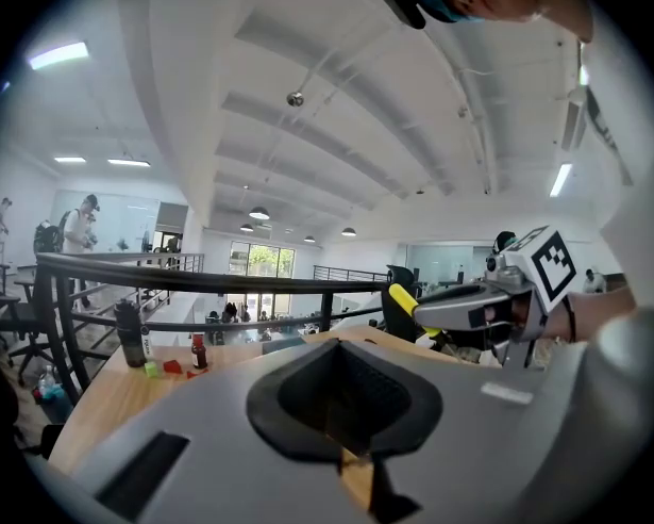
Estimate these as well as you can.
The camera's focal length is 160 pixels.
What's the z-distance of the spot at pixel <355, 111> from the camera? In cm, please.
205.9 centimeters
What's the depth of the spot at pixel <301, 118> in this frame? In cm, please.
245.7 centimeters
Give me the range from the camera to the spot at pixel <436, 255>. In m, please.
5.284 meters
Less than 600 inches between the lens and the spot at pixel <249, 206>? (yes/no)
yes
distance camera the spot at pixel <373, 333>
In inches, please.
33.4 inches
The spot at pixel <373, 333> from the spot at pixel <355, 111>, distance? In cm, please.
317.8 centimeters
